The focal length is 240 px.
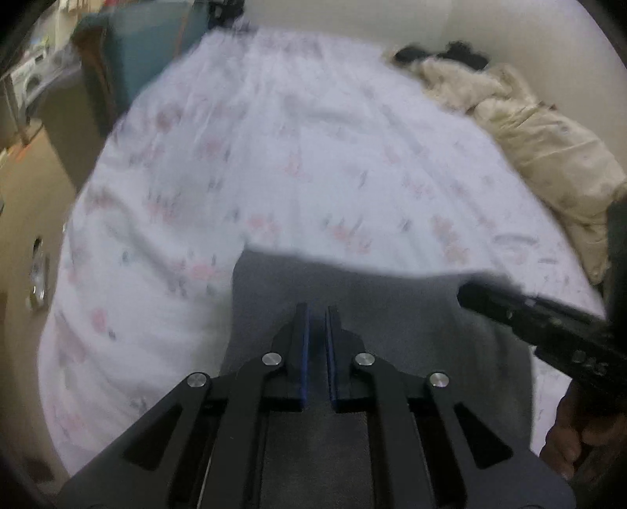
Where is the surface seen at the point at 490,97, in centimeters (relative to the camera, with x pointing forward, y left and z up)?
(57.0, -65.1, 57.2)

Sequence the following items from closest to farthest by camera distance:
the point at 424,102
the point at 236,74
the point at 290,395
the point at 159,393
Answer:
1. the point at 290,395
2. the point at 159,393
3. the point at 236,74
4. the point at 424,102

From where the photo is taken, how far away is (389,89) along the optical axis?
0.525 meters

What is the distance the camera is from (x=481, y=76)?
0.567 meters

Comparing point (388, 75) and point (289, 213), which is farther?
point (388, 75)

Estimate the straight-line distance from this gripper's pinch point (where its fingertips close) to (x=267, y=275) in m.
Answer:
0.035

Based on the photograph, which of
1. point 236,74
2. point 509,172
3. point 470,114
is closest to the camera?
point 236,74

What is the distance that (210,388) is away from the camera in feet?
0.205

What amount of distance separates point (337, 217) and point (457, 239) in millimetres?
170

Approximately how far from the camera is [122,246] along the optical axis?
0.169m

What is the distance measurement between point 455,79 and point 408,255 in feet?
2.831

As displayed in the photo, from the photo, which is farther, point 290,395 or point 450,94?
point 450,94

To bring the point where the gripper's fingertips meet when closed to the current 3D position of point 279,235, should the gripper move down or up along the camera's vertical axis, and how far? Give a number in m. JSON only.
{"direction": "up", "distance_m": 0.050}

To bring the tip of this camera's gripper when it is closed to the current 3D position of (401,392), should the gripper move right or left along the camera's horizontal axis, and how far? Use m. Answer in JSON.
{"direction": "right", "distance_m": 0.026}

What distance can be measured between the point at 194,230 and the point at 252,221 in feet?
0.183

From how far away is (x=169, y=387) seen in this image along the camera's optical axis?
128 mm

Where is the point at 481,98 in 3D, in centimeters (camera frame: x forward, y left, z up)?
(57.9, -60.4, 55.5)

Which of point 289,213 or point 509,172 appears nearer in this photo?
point 289,213

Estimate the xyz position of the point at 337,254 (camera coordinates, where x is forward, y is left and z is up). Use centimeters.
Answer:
(22.6, -2.1, -0.2)

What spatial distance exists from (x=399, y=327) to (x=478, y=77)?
101.3 centimetres

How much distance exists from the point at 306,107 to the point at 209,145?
0.612ft

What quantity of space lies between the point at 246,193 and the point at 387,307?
0.178 metres

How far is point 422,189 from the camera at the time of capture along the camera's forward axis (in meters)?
0.316

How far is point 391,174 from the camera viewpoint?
317mm

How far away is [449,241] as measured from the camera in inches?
10.82

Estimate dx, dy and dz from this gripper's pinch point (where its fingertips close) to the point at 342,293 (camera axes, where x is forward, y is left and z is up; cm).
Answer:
(0.7, -1.6, 1.1)

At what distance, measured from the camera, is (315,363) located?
117 millimetres
